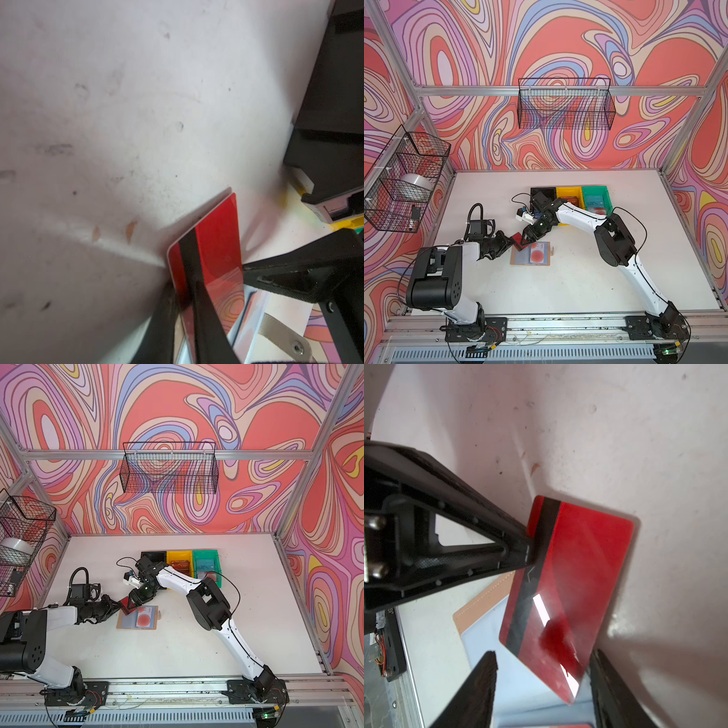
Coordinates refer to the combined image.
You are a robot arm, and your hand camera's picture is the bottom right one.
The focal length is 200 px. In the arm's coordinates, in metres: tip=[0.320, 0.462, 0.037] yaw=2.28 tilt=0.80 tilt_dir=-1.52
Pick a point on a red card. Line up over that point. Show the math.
Red card: at (577, 569)
Where the gripper would land: (557, 649)
Error right in the image ≈ 0.012 m
Error up in the image ≈ 0.040 m
Image right, in the arm's axes = (cos(yaw), sin(yaw)) = (cos(2.28), sin(2.28)) = (-0.651, 0.759)
Image up, in the arm's axes = (-sin(yaw), cos(yaw)) = (-0.759, -0.651)
Move = error right × image right + error up × image up = 0.012 × (-0.651, 0.759) + 0.040 × (-0.759, -0.651) = (-0.038, -0.017) m
New position = tip + move = (0.320, 0.462) + (-0.038, -0.017) = (0.282, 0.445) m
Distance to move = √((-0.038)² + (-0.017)²) = 0.042 m
Lined up before the move (within 0.02 m)? 0.042 ≥ 0.02, so no
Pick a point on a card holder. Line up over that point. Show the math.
Card holder: at (480, 610)
Where the gripper would land: (557, 649)
Error right in the image ≈ -0.075 m
Error up in the image ≈ 0.003 m
Image right, in the arm's axes = (cos(yaw), sin(yaw)) = (cos(2.28), sin(2.28)) = (-0.651, 0.759)
Image up, in the arm's axes = (-sin(yaw), cos(yaw)) = (-0.759, -0.651)
Move = error right × image right + error up × image up = -0.075 × (-0.651, 0.759) + 0.003 × (-0.759, -0.651) = (0.047, -0.059) m
New position = tip + move = (0.320, 0.462) + (0.047, -0.059) = (0.367, 0.403) m
Distance to move = √(0.047² + (-0.059)²) = 0.075 m
Lined up before the move (within 0.02 m)? 0.075 ≥ 0.02, so no
